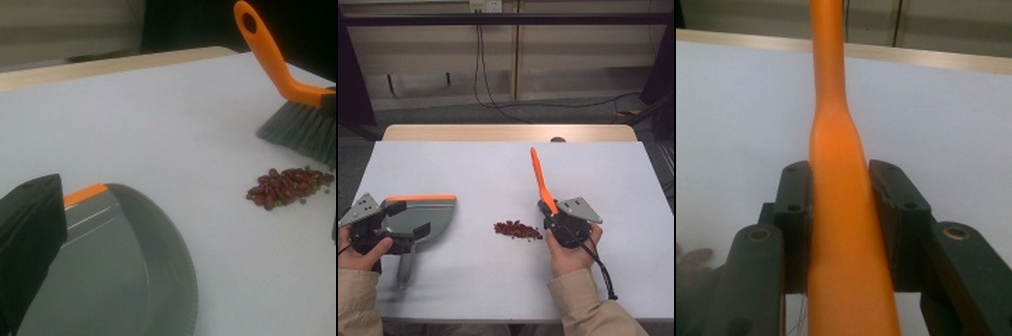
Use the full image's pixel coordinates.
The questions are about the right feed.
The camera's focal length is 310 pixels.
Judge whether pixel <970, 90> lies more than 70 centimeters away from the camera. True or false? false
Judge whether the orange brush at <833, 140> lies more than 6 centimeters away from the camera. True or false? true
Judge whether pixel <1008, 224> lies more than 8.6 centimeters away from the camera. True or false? true
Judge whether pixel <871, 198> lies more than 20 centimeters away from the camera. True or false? false
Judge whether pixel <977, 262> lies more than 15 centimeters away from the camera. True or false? false
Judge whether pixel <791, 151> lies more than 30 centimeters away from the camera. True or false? false
